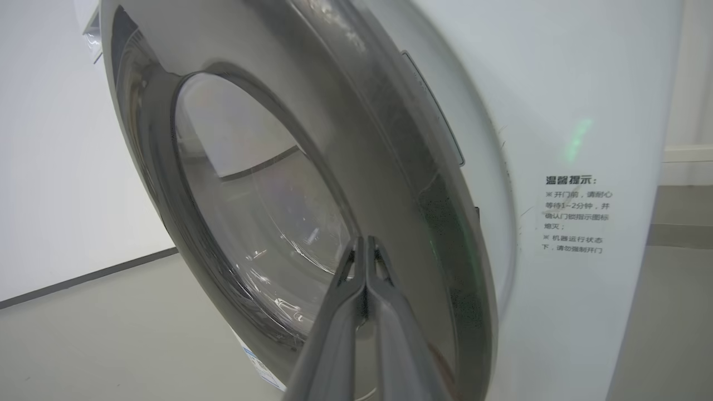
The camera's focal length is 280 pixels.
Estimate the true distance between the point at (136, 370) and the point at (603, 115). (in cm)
115.4

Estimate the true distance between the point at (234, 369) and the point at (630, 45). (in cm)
89.7

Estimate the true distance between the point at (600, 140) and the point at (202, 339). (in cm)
104.4

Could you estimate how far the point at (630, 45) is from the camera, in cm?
10.2

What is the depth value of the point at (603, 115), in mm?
116

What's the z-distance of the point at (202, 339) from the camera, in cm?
84.9

